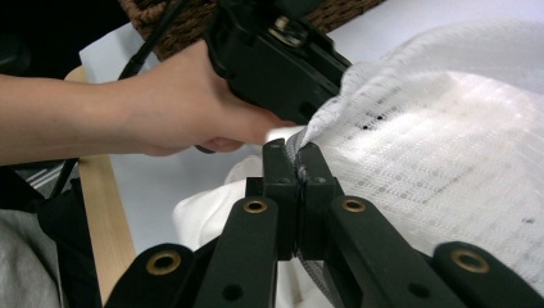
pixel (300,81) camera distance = 13 cm.
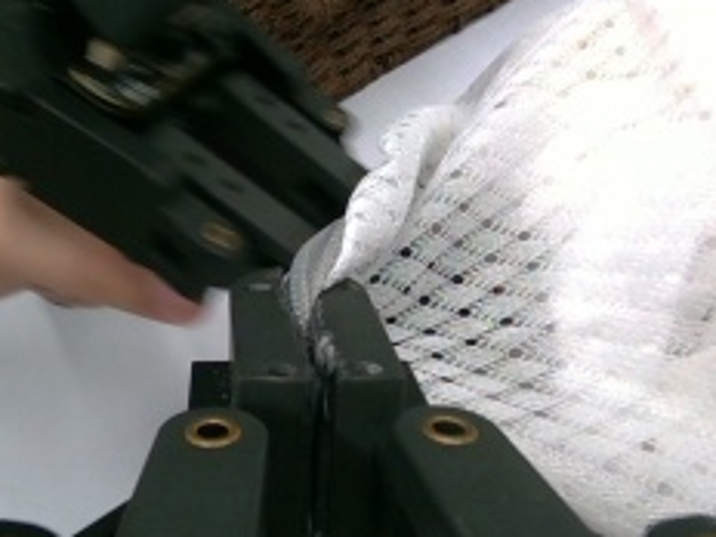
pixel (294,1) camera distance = 33 cm.
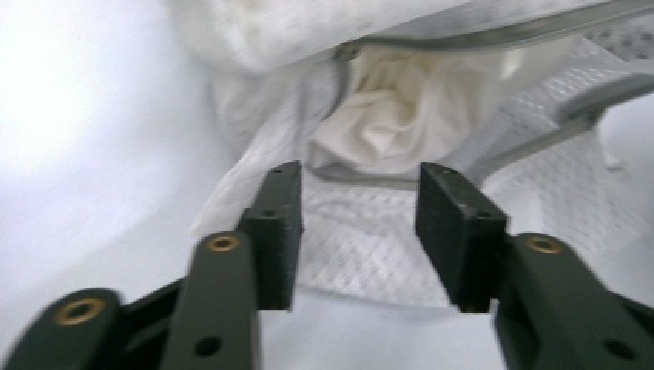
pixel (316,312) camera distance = 13 cm.
